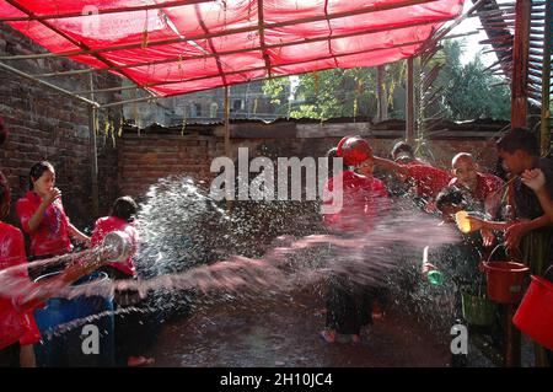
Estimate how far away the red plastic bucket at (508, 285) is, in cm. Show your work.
Opposite edges: (482, 269), (529, 269)
Actual span ~ 31.6 cm
Apparent span = 529 - 482 = 47 px
Focal length ~ 380 px
Distance from the camera = focal length * actual span / apparent span = 380 * 31.6 / 47 = 255.5 cm
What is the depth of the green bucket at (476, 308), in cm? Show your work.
Opposite edges: (462, 308), (495, 308)
Actual span ~ 26.2 cm
Apparent span = 495 - 462 = 33 px
Distance from the camera = focal length * actual span / apparent span = 380 * 26.2 / 33 = 301.7 cm
